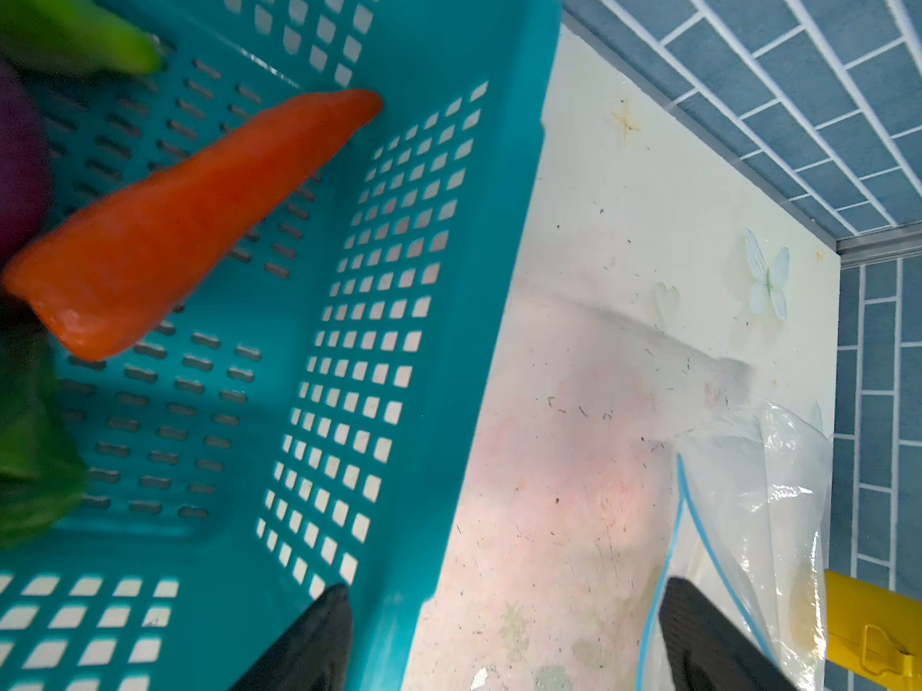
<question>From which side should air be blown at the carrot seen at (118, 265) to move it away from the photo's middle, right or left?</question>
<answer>right</answer>
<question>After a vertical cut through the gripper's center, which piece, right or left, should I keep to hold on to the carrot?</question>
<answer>left</answer>
